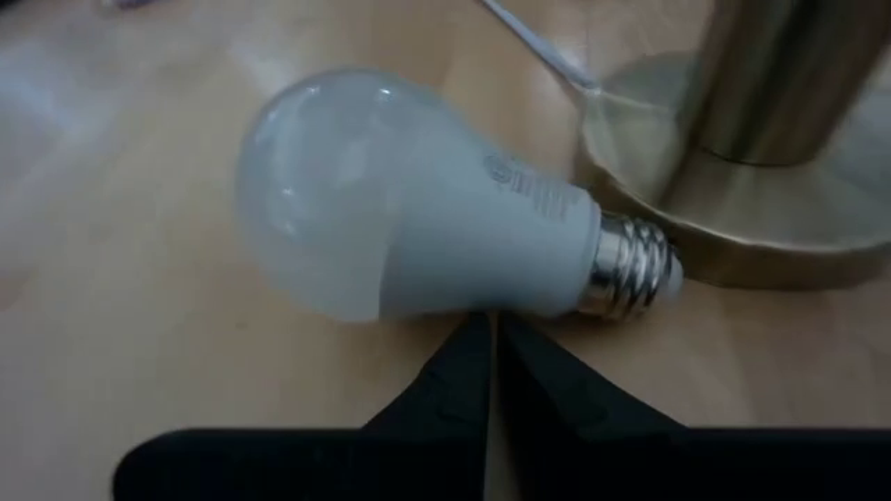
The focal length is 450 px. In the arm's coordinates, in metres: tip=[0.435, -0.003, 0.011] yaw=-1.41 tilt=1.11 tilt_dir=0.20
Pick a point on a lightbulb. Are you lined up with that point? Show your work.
Lightbulb: at (416, 209)
Where the gripper would land if lowered straight down: (490, 332)
Error right in the image ≈ -0.013 m
Error up in the image ≈ 0.004 m
Image right, in the arm's axes = (cos(yaw), sin(yaw)) = (cos(-1.41), sin(-1.41)) = (0.160, -0.987)
Image up, in the arm's axes = (-sin(yaw), cos(yaw)) = (0.987, 0.160)
Move = error right × image right + error up × image up = -0.013 × (0.160, -0.987) + 0.004 × (0.987, 0.160) = (0.002, 0.013) m
New position = tip + move = (0.435, -0.003) + (0.002, 0.013) = (0.437, 0.010) m
Distance to move = √(0.002² + 0.013²) = 0.013 m
Lined up (within 0.02 m)? 0.013 < 0.02, so yes
